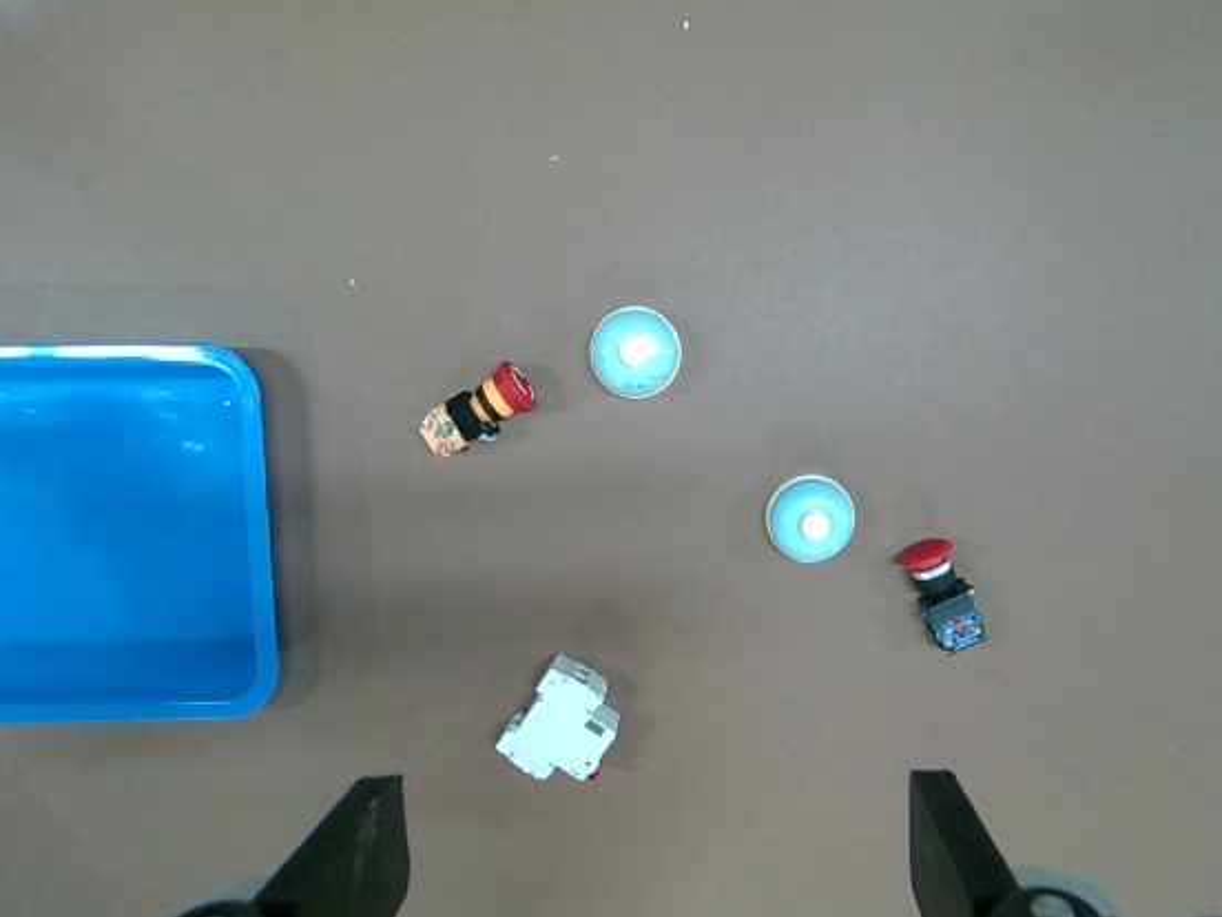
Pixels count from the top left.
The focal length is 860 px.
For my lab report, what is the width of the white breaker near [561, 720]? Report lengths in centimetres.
The white breaker near [561, 720]: about 6 cm.
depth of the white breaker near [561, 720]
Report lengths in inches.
Estimated at 24 in.
